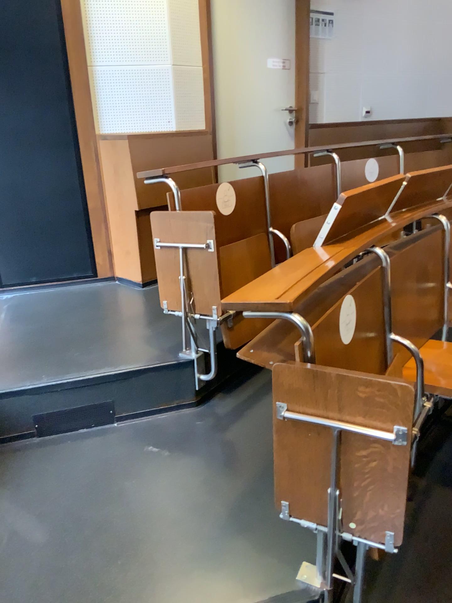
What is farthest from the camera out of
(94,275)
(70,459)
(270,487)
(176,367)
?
(94,275)

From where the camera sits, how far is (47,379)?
198cm

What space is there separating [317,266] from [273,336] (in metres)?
0.24

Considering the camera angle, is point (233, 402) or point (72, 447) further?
point (233, 402)

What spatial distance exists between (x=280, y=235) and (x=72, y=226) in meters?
1.40

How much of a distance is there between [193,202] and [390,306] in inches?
34.9

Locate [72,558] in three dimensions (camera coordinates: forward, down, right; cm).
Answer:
(142, 75, -43)

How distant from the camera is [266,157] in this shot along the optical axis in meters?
3.70

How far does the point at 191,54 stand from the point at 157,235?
1.64 meters

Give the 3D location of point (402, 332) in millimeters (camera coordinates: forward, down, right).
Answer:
(1924, 143, 684)

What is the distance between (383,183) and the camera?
180 cm

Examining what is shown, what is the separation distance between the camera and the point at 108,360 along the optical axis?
6.88ft

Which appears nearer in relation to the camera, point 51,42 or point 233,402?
point 233,402

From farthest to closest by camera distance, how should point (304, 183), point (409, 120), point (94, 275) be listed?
point (409, 120)
point (94, 275)
point (304, 183)

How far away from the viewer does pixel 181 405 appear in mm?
2152

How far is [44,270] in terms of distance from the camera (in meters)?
3.08

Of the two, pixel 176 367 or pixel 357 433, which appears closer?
pixel 357 433

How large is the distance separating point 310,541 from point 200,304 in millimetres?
914

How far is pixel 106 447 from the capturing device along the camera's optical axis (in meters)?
1.91

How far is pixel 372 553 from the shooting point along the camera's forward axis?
1.60 metres

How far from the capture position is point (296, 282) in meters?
1.22

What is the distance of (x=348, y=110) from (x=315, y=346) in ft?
11.0

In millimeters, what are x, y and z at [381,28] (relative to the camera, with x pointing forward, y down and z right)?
(4070, -2171, 1274)
